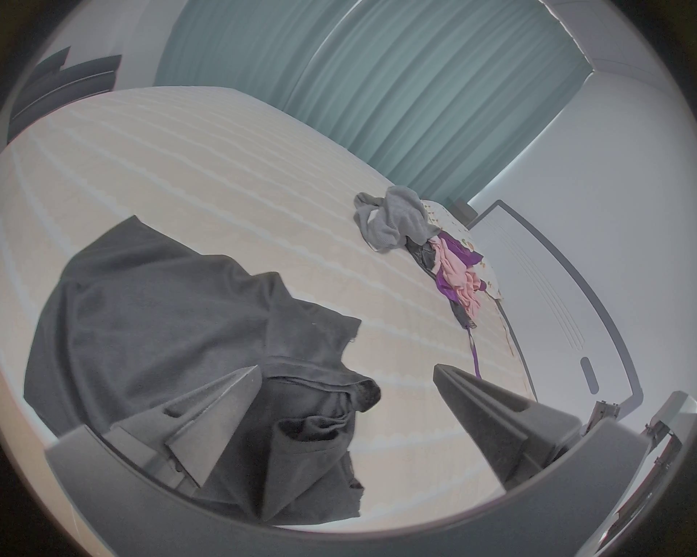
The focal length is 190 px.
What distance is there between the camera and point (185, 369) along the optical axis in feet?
0.334

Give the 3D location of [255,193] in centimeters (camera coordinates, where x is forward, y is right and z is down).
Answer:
(27.9, -15.3, -14.2)

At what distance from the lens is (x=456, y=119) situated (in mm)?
1017

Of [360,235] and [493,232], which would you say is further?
[493,232]

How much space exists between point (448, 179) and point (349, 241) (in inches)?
61.17

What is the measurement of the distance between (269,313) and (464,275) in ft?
1.684

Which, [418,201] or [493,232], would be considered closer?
[418,201]

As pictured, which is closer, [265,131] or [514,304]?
[265,131]

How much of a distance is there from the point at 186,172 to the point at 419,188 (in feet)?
5.418

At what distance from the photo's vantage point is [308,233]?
29.7 centimetres

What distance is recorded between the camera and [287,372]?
141 mm

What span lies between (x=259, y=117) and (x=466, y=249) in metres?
0.918

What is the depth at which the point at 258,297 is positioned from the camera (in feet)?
0.562

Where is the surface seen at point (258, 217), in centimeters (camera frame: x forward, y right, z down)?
(25.2, -13.1, -8.9)

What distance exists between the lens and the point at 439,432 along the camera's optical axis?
0.672ft

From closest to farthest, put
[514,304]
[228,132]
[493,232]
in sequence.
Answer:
[228,132], [514,304], [493,232]

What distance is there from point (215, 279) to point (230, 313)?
0.038 metres

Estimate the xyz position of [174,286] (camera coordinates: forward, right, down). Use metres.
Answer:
(0.127, -0.149, 0.007)

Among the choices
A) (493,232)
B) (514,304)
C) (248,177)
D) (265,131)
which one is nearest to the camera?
(248,177)

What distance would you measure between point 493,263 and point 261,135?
1.316 m

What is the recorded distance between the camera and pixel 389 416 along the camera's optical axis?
0.611 ft

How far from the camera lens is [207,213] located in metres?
0.202

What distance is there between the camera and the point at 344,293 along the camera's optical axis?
10.41 inches
